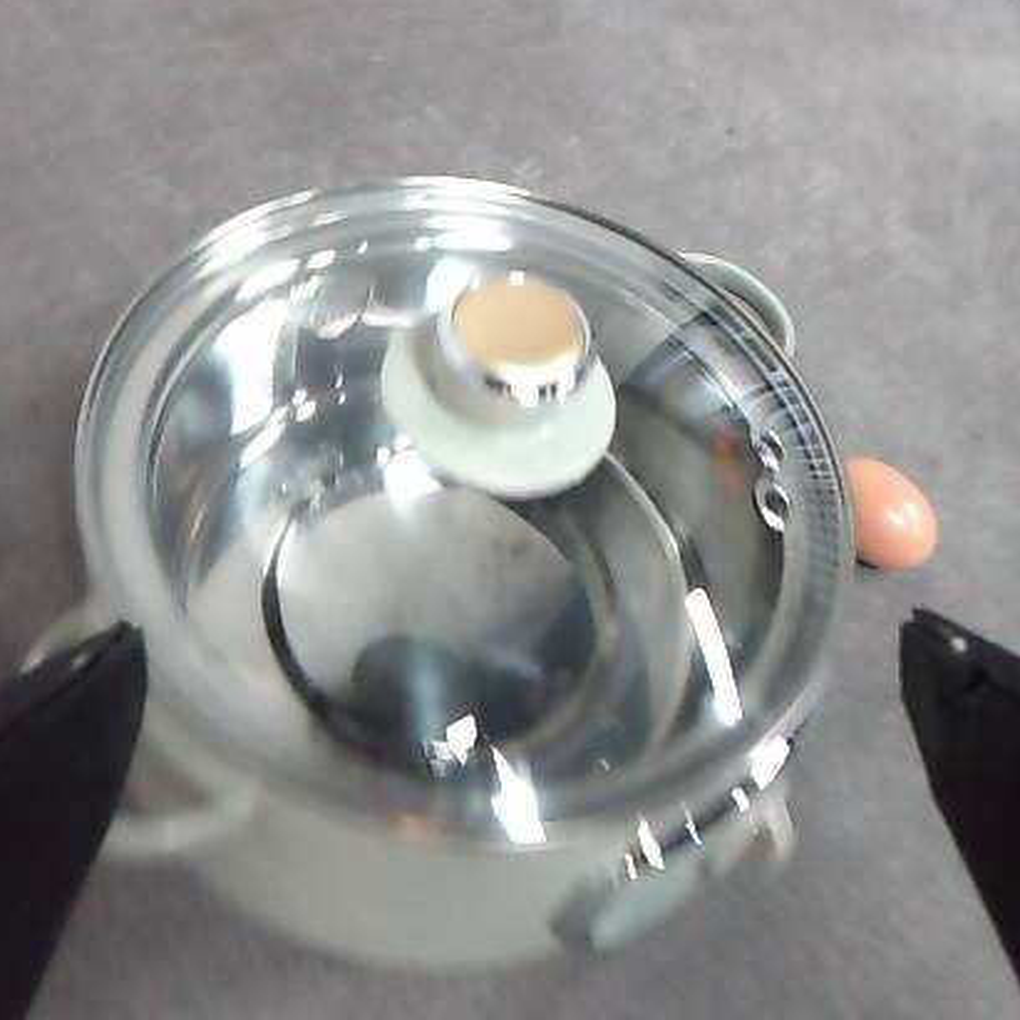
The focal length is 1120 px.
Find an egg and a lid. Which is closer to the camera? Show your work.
Egg: pixel (894, 522), depth ≈ 51.0 cm
Lid: pixel (514, 599), depth ≈ 44.1 cm
Comparison: 44.1 < 51.0
Closer: lid
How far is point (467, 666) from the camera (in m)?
0.421
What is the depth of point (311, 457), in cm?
43.4
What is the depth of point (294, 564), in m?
0.421
